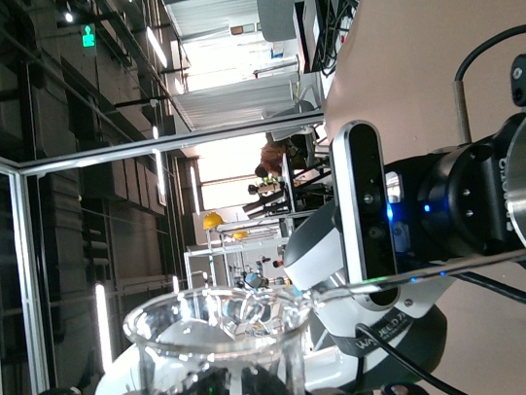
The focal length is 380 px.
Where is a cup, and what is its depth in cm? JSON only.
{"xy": [221, 349], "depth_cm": 9.2}
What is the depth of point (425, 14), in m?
0.524
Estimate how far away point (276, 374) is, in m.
0.097
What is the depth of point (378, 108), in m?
0.776
